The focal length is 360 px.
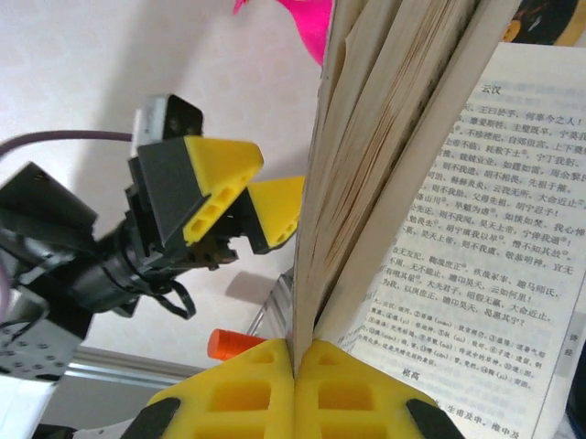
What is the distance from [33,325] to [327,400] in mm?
261

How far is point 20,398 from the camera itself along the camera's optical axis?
0.28 meters

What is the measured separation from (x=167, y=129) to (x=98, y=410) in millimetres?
691

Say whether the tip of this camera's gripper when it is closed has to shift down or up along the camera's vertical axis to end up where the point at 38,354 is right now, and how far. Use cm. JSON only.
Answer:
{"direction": "down", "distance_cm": 6.1}

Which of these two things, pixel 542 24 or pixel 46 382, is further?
pixel 542 24

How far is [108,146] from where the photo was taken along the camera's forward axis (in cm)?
54.6

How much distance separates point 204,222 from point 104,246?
0.11m

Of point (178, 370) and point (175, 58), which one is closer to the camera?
point (175, 58)

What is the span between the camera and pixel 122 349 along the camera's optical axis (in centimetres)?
70.3

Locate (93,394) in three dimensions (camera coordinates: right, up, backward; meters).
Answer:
(-0.383, -0.332, -0.686)

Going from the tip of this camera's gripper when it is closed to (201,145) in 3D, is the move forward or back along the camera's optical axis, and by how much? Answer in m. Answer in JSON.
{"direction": "forward", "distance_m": 0.094}

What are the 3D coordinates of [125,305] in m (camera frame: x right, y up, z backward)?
(-0.133, -0.066, -0.285)

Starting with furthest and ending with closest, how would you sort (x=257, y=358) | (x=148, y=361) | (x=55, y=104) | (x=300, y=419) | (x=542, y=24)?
(x=148, y=361) → (x=55, y=104) → (x=542, y=24) → (x=257, y=358) → (x=300, y=419)

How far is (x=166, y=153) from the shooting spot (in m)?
0.19

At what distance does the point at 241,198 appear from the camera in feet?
0.98

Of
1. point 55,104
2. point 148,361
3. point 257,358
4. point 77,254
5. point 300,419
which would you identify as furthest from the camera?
point 148,361

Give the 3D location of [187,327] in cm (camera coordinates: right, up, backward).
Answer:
(-21.4, -21.4, -72.9)

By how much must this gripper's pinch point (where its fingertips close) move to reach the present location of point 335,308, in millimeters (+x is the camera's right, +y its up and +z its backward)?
(12, 11, -10)

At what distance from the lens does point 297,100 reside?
2.008 ft

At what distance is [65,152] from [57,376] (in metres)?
0.37

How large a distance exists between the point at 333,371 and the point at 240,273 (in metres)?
0.66

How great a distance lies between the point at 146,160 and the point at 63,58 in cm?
41.9

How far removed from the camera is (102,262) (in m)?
0.26

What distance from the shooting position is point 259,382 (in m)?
0.07

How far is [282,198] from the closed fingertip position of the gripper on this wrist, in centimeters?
20.3

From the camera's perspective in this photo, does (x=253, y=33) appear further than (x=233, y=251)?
Yes

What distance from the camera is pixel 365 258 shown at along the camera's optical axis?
105 mm
